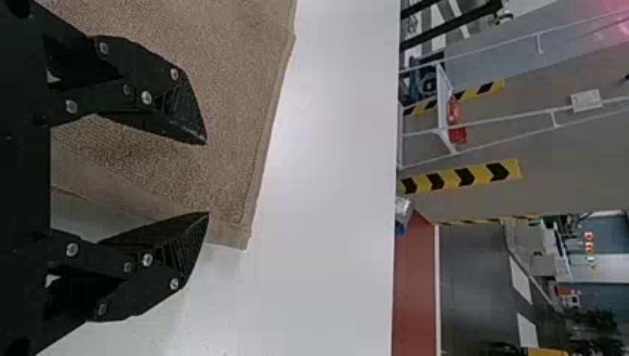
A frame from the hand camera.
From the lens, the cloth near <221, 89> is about 227mm away.
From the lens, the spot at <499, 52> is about 2196mm away.
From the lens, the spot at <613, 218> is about 9689mm away.
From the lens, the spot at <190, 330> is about 194mm away.
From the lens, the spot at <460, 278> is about 3295mm away.
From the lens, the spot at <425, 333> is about 2389mm away.
